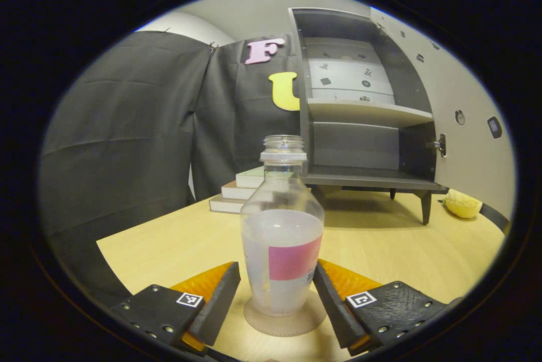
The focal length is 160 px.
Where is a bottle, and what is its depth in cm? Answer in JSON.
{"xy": [282, 211], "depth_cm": 9.5}
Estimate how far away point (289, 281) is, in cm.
9.8
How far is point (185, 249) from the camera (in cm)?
28.5
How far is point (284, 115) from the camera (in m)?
0.807
